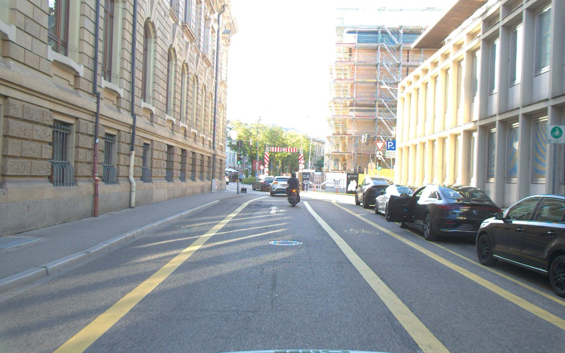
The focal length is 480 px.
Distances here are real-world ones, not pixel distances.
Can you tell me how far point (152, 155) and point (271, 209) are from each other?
5.77m

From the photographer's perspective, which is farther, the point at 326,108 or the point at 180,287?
the point at 326,108

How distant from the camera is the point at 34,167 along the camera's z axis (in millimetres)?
10793

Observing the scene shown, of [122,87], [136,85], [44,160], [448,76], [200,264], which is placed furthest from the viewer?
[448,76]

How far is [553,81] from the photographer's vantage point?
15.6 m

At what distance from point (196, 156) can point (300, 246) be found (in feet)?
73.5

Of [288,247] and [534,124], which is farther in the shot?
[534,124]

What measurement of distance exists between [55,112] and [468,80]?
1893 cm

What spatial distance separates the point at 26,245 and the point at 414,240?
29.6ft

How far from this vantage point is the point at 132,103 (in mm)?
17910

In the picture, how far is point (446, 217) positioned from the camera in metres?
12.1

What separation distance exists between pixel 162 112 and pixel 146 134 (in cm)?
302

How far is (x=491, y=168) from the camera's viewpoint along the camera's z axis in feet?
69.6

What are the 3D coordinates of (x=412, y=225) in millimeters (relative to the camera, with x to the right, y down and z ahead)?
(3920, 1547, 14837)

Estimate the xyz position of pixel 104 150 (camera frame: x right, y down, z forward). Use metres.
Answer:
(-5.80, -0.69, 15.06)

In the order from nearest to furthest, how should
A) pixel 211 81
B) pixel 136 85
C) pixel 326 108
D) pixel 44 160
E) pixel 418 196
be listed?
pixel 44 160 < pixel 418 196 < pixel 136 85 < pixel 211 81 < pixel 326 108

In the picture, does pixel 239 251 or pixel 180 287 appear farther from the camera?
pixel 239 251

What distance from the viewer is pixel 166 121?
23.5 metres

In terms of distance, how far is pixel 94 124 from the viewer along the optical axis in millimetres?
14312

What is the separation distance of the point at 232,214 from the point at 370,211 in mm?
7560

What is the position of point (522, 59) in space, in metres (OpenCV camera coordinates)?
(8.76, -4.06, 17.69)

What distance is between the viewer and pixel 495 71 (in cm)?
2126

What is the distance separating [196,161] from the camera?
104 feet
